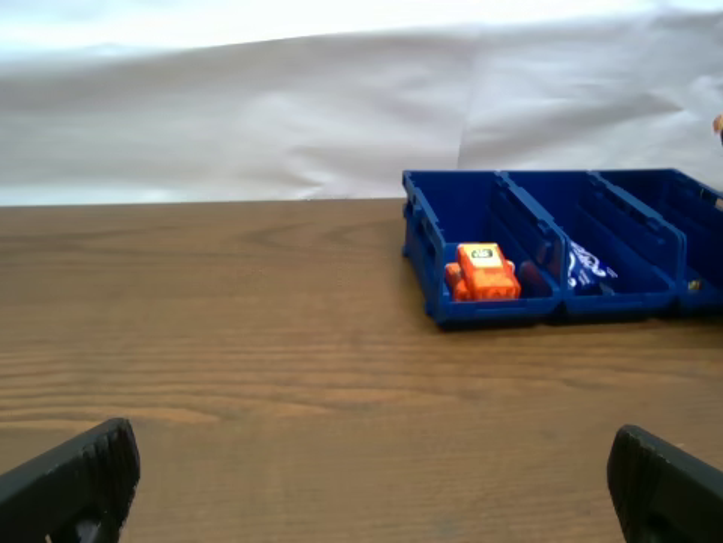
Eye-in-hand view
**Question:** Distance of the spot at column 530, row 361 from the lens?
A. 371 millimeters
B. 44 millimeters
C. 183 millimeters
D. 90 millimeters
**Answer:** A.

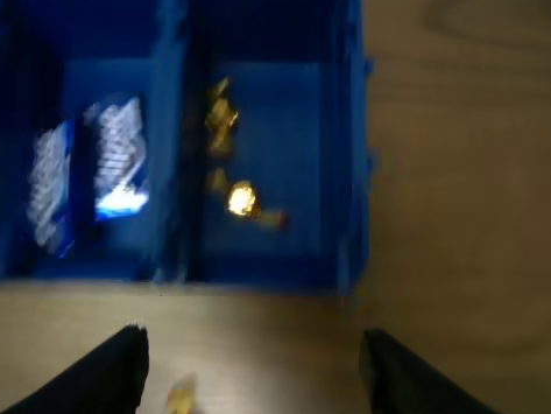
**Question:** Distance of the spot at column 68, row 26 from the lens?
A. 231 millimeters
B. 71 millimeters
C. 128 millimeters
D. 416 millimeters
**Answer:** A.

